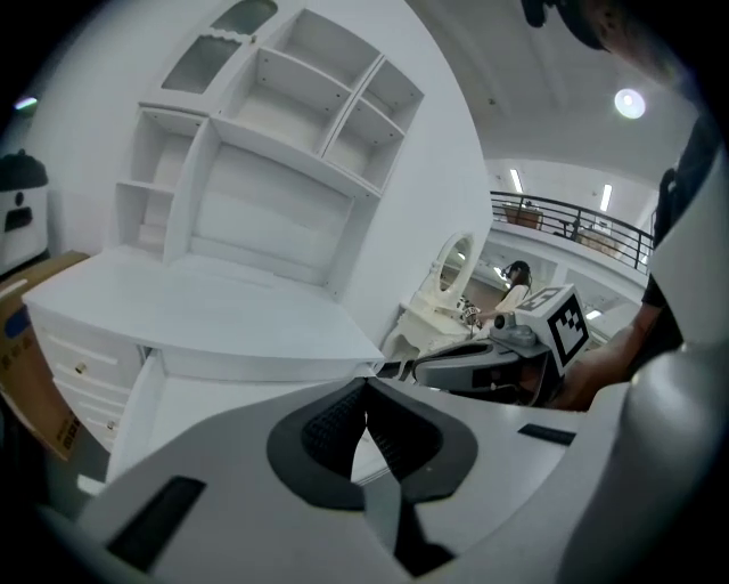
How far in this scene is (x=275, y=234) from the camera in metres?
0.743

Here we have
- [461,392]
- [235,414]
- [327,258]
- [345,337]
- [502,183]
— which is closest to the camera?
[235,414]

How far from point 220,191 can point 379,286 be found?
1.057 m

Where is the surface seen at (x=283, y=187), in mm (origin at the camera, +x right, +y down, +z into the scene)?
(-369, -484, 676)

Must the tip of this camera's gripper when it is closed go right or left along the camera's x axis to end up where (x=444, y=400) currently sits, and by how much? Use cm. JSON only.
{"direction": "right", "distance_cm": 3.1}

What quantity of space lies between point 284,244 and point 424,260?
1050mm

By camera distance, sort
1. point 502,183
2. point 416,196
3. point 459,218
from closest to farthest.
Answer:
point 416,196, point 459,218, point 502,183

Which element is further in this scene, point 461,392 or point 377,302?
point 377,302

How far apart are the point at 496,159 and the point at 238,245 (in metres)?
5.647

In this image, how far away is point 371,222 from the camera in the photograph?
0.713 metres

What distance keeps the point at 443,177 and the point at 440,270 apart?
2.557ft

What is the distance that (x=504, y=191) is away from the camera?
3616mm

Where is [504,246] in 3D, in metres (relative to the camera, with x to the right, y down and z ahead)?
(3.308, -1.087, 3.331)

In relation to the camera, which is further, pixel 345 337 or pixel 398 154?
pixel 398 154

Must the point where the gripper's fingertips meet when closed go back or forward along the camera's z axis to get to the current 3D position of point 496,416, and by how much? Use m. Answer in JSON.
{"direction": "back", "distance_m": 0.059}

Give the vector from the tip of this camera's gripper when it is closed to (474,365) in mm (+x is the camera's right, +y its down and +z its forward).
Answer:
(96, 15, 28)

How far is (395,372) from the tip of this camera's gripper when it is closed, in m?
1.793

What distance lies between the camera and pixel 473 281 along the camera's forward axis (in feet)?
16.517

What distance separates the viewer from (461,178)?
120.2 centimetres

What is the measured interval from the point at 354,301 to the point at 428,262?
738mm

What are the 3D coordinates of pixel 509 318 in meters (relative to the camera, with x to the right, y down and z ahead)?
(0.171, 0.030, 0.165)

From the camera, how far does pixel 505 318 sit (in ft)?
0.560

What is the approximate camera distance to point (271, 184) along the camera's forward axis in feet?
2.120

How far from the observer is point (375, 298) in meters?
1.228

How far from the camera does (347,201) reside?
85.3 cm

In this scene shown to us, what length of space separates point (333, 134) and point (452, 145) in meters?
1.124

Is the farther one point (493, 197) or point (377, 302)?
point (493, 197)
